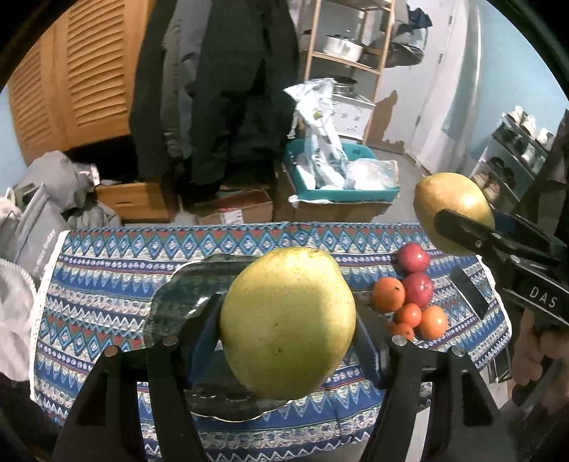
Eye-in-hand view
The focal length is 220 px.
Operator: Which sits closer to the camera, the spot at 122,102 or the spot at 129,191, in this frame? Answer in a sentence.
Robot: That's the spot at 122,102.
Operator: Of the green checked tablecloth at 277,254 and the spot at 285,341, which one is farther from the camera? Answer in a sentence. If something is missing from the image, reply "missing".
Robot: missing
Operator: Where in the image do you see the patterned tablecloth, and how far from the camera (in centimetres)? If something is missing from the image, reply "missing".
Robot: 106,284, 29.8 centimetres
